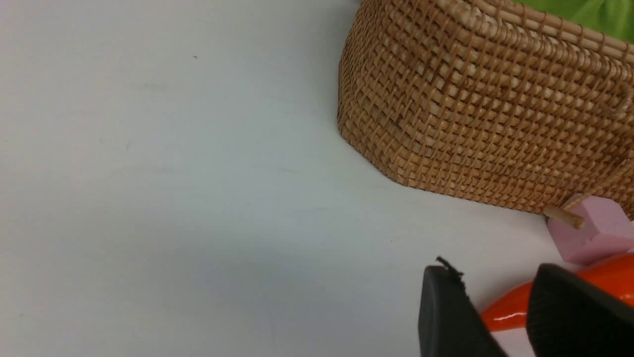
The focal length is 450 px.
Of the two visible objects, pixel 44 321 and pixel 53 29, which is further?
pixel 53 29

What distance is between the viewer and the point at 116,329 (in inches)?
7.56

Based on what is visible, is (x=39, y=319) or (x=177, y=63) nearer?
(x=39, y=319)

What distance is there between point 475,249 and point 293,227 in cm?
12.2

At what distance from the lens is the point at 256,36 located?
1.290 ft

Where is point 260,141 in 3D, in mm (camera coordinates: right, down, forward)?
(-40, -29, 301)

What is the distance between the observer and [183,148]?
27.6cm

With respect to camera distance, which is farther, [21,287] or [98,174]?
[98,174]

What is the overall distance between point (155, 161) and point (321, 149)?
0.363 feet

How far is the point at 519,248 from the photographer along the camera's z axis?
0.304m

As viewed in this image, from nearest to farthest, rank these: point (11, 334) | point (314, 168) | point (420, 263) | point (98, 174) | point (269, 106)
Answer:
point (11, 334), point (98, 174), point (420, 263), point (314, 168), point (269, 106)

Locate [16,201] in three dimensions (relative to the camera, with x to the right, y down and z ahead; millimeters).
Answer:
(-148, 9, 219)

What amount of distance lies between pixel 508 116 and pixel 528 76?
28 millimetres

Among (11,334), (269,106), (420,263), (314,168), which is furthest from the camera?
(269,106)

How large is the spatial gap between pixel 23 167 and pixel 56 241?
5.2 cm

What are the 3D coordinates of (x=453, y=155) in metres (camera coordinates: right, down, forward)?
(0.087, -0.018, 0.291)

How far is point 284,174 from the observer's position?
0.939 feet

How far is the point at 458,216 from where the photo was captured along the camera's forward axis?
30.8 centimetres

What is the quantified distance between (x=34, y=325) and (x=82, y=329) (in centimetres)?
1.8

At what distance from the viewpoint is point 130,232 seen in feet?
0.741

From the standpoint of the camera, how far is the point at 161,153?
0.268 metres

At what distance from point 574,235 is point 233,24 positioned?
318mm

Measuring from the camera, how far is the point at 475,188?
31.4 cm
